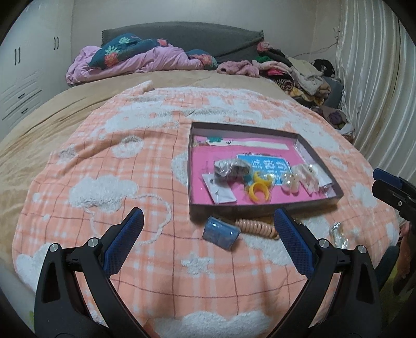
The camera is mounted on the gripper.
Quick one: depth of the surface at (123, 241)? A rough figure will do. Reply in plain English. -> I'd say 74 millimetres.
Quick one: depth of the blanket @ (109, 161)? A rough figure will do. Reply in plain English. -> I'd say 290 millimetres.
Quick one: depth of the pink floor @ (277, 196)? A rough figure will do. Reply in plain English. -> I'd say 264 millimetres.
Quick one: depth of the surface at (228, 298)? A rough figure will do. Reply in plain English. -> I'd say 143 millimetres.
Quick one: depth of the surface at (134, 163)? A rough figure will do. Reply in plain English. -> I'd say 294 millimetres.
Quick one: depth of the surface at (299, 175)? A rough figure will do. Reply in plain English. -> I'd say 297 millimetres.
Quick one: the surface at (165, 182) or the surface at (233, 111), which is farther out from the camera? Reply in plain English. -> Looks like the surface at (233, 111).
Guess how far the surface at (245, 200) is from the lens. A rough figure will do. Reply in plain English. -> Estimated at 251 millimetres.
